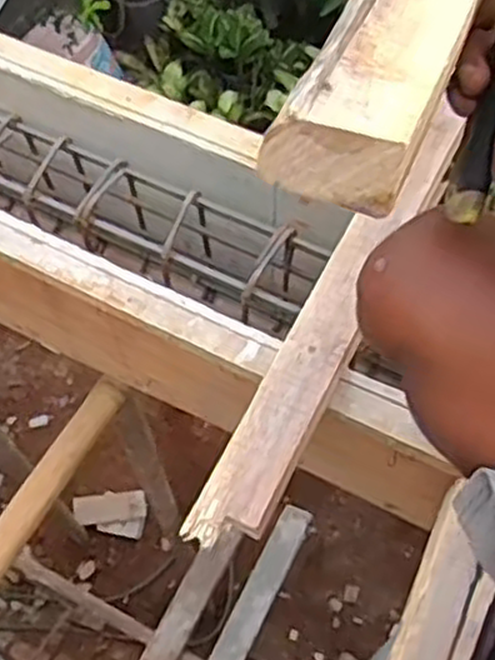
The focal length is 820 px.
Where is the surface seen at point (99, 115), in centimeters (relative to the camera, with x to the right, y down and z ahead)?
(-18.5, -27.0, 101.5)

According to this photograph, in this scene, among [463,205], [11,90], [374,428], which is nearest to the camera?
[463,205]

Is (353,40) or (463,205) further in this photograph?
(463,205)

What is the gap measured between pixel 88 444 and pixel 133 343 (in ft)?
1.204

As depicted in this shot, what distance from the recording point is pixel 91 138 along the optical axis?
106.4 centimetres

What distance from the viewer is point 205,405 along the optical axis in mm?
1112

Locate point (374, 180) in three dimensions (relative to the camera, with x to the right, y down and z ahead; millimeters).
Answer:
(48, -58, 311)

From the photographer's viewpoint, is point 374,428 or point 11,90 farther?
point 11,90

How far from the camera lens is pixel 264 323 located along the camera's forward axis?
1124 mm

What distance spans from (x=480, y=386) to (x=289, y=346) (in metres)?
0.317

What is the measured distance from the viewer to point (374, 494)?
3.592 ft

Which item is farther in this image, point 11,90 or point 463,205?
point 11,90

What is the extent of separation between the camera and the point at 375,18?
35.8cm

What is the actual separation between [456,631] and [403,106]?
1.777 feet

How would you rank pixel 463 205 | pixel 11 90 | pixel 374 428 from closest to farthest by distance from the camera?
1. pixel 463 205
2. pixel 374 428
3. pixel 11 90

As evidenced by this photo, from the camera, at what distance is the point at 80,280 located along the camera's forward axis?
89.0 cm

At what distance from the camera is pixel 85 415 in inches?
54.16

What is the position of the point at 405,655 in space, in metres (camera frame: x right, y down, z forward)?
(0.133, 0.272, 0.713)

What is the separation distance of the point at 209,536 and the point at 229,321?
0.752ft

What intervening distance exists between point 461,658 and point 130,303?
461 mm

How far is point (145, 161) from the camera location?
3.416ft

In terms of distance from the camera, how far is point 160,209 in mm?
1052

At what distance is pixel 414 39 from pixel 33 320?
2.987 ft
